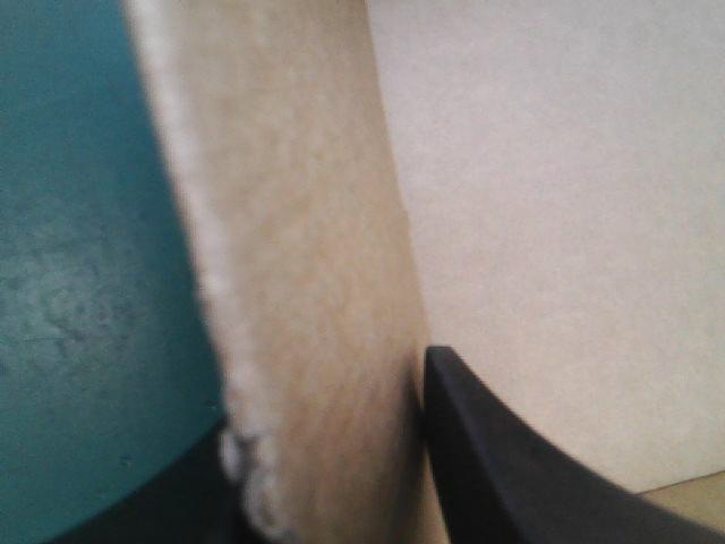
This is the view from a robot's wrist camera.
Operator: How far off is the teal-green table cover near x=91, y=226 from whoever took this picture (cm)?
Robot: roughly 15.2 cm
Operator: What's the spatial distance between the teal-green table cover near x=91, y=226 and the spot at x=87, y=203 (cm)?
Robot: roughly 0.6 cm
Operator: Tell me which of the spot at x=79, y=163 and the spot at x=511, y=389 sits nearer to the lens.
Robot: the spot at x=79, y=163
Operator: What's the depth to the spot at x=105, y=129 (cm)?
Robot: roughly 14.6 cm
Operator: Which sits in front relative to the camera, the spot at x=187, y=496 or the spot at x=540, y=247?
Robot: the spot at x=187, y=496
